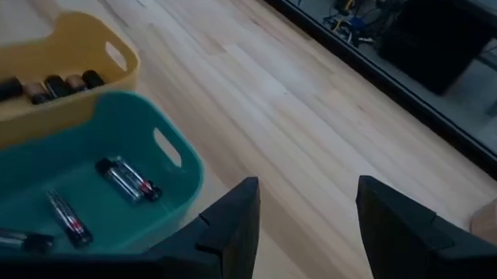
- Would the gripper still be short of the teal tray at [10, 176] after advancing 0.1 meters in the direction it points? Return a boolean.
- false
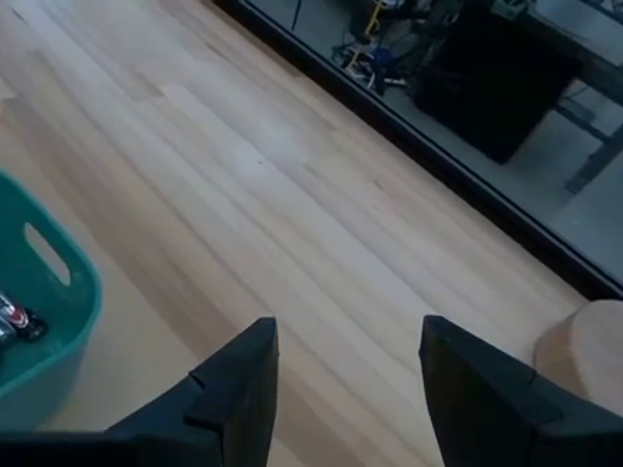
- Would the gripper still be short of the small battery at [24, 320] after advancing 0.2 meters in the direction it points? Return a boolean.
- false
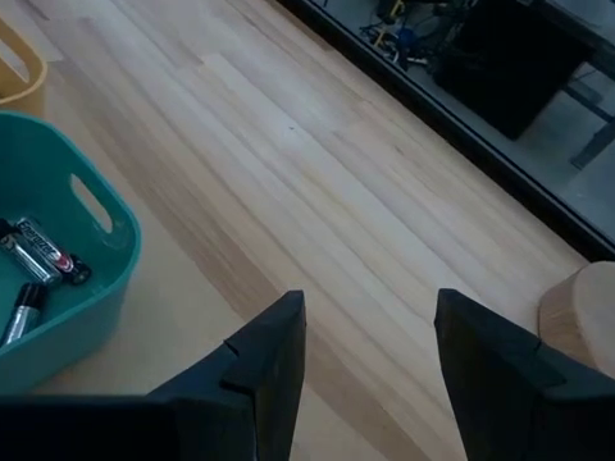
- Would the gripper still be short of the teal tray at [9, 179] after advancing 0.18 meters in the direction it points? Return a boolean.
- false
